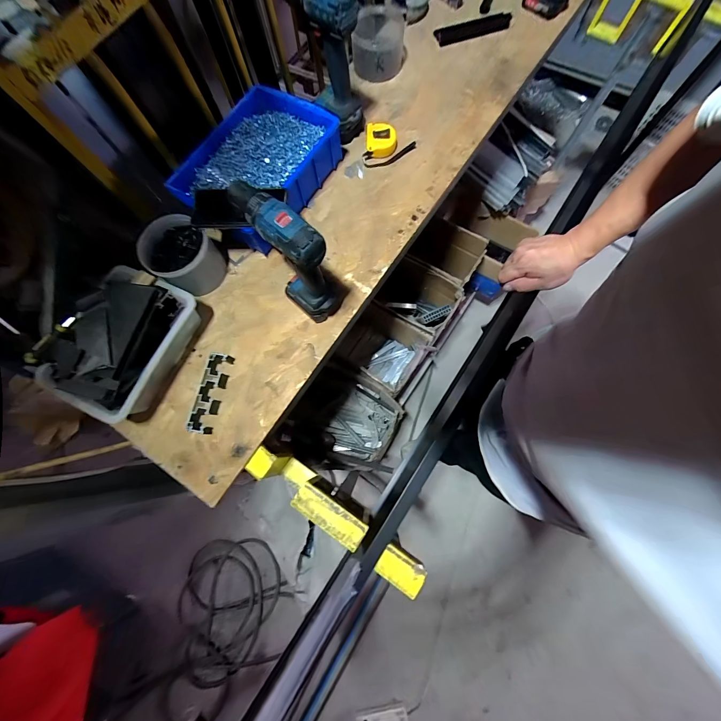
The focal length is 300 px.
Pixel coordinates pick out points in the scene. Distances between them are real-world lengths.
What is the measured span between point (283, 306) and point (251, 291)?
2.88 inches

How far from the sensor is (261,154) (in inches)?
23.61

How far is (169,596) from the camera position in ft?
3.962

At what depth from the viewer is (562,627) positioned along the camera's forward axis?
1.242 metres

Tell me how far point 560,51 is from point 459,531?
1.670 meters

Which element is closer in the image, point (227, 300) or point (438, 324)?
point (227, 300)

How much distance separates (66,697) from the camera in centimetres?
71.3

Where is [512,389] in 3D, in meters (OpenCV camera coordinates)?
(0.201, 0.039, 0.403)

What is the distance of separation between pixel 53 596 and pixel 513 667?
1.675m

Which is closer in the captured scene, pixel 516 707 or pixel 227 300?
pixel 227 300

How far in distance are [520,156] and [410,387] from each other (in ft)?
3.161

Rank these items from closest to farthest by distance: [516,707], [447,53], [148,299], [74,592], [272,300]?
[148,299], [272,300], [447,53], [74,592], [516,707]

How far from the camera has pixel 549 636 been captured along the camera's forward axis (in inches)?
48.14

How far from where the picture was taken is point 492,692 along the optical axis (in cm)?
120.3

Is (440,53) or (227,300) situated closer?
(227,300)

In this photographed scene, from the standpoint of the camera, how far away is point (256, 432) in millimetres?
515

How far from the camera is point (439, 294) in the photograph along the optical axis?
1.092 m

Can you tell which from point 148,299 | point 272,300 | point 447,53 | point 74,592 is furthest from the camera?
point 74,592

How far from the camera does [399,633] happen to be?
3.963ft

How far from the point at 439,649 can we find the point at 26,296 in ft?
5.525

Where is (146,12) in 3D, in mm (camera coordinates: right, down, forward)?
(-386, -630, 548)

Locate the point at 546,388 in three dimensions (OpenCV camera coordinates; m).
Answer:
(0.213, 0.032, 0.347)

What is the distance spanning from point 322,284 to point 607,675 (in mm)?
1802
